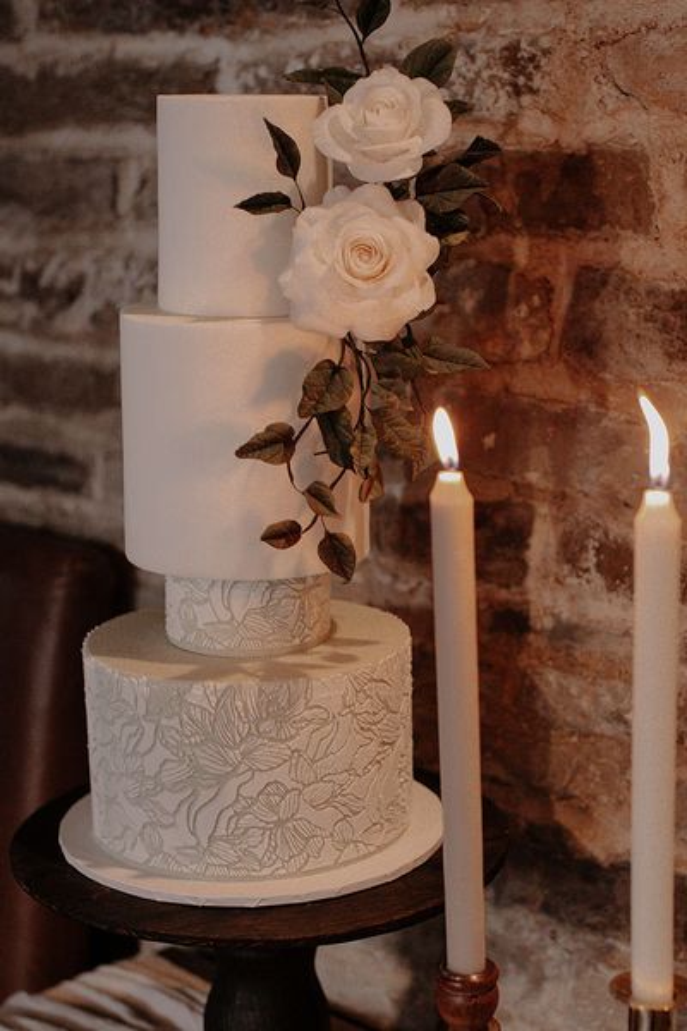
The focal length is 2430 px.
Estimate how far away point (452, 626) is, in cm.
128.3
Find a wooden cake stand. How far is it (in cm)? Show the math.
Position in the image: (241, 935)
Endpoints: (18, 880), (488, 880)
Apparent size = 488 - 18 = 470 px
True size ≈ 30.7 cm
Depth = focal length · true size / apparent size = 2430 · 30.7 / 470 = 158.7 cm
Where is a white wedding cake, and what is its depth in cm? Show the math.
Position in the image: (241, 619)
Endpoints: (213, 97), (255, 901)
Apparent size = √((255 - 213)² + (901 - 97)²) = 805 px
True size ≈ 52.6 cm
Depth = focal length · true size / apparent size = 2430 · 52.6 / 805 = 158.8 cm
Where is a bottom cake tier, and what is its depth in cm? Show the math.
Position in the image: (249, 750)
Endpoints: (91, 756), (411, 743)
Apparent size = √((411 - 91)² + (756 - 743)²) = 320 px
True size ≈ 20.9 cm
Depth = focal length · true size / apparent size = 2430 · 20.9 / 320 = 158.7 cm
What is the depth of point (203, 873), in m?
1.59
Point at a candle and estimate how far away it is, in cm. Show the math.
Position in the image: (653, 731)
Endpoints: (648, 1004), (653, 406)
Apparent size = √((653 - 648)² + (1004 - 406)²) = 598 px
True size ≈ 29.5 cm
Depth = focal length · true size / apparent size = 2430 · 29.5 / 598 = 119.9 cm
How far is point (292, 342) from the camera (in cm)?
156.6
